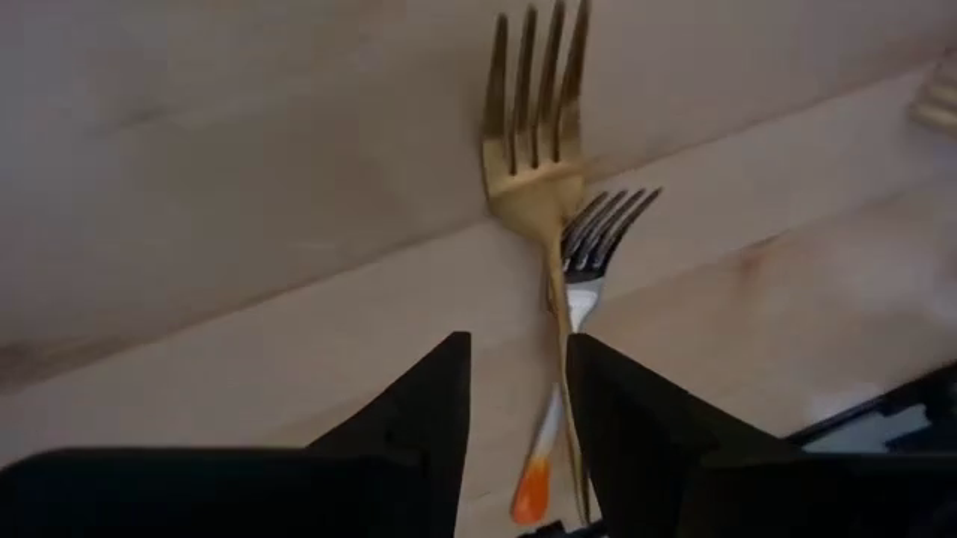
[request] How much should the claw move across and up or down to aim at the all-gold fork near column 534, row 165? Reply in plain English.
[reply] About 0.3 centimeters to the right and 3.9 centimeters up.
[request] How much should the claw move across and up or down to aim at the orange handle near column 533, row 490? Reply in plain English.
[reply] About 1.3 centimeters to the right and 11.1 centimeters down.
[request] Given the gripper's current pointing direction, how far ahead of the fingertips is the all-gold fork near column 534, row 165? Reply in plain English.
[reply] The all-gold fork near column 534, row 165 is 3.1 centimeters ahead.
[request] How far is it, along the gripper's heading, from the fingertips to the orange handle near column 533, row 490? Reply in plain English.
[reply] Something like 7.5 centimeters.
